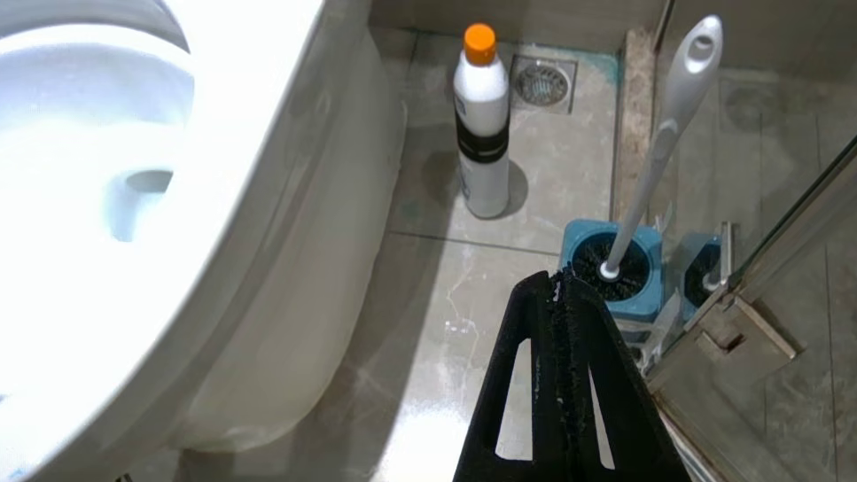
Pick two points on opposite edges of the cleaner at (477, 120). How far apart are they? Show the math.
Physical size ≈ 5.8 cm
Endpoints: (456, 121), (509, 120)
Size in the image = sqrt((509 - 456)^2 + (121 - 120)^2) = 53 px
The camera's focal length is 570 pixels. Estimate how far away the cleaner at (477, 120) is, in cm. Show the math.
Depth = focal length * physical size / size in the image = 570 * 5.8 / 53 = 62.4 cm
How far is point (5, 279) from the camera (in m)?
0.48
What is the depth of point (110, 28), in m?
0.47
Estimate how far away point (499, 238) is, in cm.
79.5
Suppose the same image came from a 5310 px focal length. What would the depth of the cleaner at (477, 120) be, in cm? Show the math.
Depth = focal length * physical size / size in the image = 5310 * 5.8 / 53 = 581.1 cm
